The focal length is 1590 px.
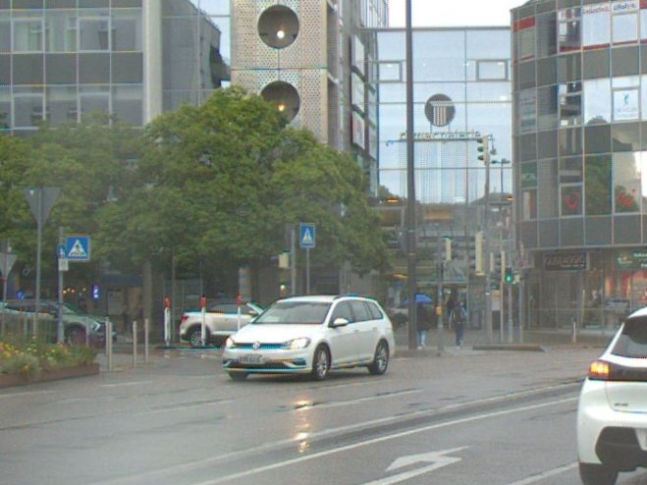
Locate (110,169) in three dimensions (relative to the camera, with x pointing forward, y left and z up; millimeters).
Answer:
(71699, 9293, 3046)

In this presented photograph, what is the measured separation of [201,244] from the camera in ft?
220

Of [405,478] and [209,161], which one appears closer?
[405,478]

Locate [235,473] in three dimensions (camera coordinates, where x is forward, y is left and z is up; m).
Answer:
(13.46, 0.73, -1.85)

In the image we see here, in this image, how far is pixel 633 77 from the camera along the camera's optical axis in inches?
2973

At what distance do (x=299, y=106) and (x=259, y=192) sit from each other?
37.2ft

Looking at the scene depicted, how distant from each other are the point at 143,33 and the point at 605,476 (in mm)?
68327

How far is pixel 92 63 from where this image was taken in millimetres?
78940

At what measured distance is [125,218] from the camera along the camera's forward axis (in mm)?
70476

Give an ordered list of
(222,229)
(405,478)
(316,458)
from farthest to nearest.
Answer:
1. (222,229)
2. (316,458)
3. (405,478)

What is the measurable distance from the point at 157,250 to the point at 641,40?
25021mm

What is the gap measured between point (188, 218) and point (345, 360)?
130 ft

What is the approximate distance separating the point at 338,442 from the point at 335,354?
1205cm

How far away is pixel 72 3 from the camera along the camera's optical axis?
79162mm

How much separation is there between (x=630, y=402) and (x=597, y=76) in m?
66.6

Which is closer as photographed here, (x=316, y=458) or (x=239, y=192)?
(x=316, y=458)

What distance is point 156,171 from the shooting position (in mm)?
75647

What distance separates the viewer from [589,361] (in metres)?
11.6

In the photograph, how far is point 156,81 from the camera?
79604 millimetres

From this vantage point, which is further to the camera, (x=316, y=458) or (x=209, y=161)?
(x=209, y=161)

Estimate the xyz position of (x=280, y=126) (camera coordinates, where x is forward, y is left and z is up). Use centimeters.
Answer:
(7225, 190, 499)

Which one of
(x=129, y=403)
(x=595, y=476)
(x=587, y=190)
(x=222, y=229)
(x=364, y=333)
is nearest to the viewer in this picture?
(x=595, y=476)

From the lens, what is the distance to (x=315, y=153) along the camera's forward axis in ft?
229
